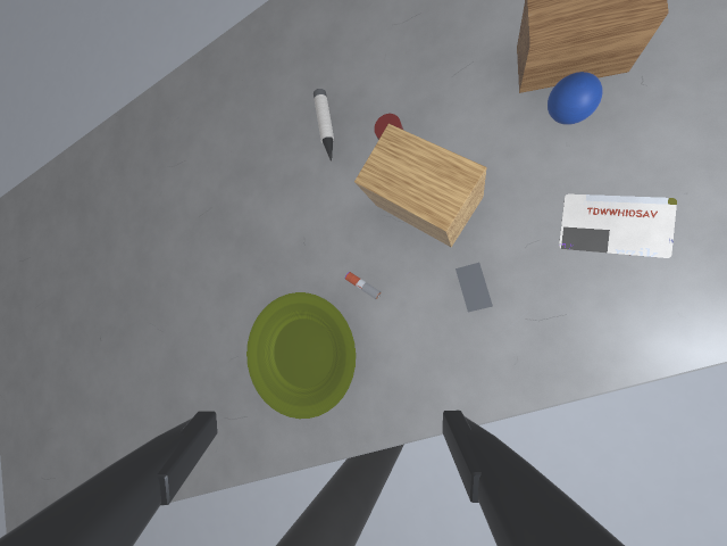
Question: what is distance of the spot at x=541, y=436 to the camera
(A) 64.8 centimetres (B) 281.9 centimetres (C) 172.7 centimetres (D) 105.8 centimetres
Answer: (D)

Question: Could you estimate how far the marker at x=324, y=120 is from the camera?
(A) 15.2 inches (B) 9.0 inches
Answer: (A)

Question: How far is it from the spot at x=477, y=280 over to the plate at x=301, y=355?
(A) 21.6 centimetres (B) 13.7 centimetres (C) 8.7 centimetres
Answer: (A)

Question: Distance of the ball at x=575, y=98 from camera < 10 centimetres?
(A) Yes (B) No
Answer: (B)

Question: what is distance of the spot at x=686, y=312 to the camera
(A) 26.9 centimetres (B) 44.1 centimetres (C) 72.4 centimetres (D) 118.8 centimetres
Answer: (A)

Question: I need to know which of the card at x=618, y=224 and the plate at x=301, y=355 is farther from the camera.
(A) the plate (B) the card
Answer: (A)

